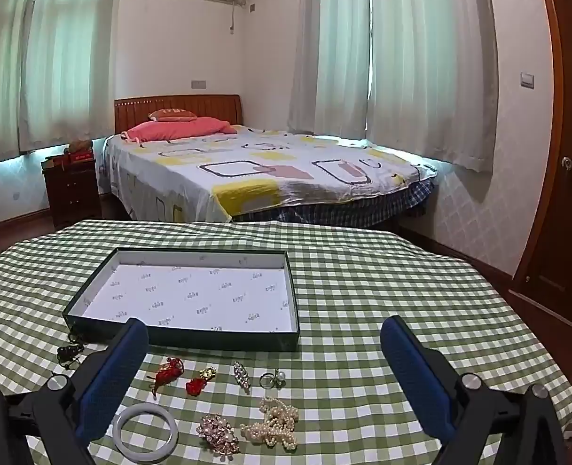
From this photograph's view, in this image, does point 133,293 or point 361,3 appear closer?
point 133,293

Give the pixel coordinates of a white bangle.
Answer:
(145, 432)

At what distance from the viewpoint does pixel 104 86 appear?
1.90 metres

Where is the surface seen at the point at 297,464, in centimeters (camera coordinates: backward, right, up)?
(-20.4, 1.6, -21.5)

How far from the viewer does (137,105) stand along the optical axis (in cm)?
223.3

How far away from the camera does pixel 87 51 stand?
66.36 inches

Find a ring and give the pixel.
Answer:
[271, 378]

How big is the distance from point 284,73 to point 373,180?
172.0cm

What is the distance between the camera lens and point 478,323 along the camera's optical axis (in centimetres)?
39.9

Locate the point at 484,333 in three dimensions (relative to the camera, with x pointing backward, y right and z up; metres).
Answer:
(-0.376, 0.336, -0.162)

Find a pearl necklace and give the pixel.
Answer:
[276, 429]

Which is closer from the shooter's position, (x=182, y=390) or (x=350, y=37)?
(x=182, y=390)

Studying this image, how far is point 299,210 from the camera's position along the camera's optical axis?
37.69 inches

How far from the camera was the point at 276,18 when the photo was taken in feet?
7.39

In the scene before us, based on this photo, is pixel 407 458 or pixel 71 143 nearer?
pixel 407 458

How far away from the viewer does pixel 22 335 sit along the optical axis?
0.28m

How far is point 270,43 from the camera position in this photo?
2.41 m

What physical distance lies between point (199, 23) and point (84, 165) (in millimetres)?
1887

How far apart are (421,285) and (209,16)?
3239 millimetres

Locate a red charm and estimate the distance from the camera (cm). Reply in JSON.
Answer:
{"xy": [168, 373], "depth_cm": 28.2}

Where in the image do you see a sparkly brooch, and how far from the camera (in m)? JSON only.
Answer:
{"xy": [220, 434], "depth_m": 0.219}

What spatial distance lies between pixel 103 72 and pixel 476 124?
2.80 m
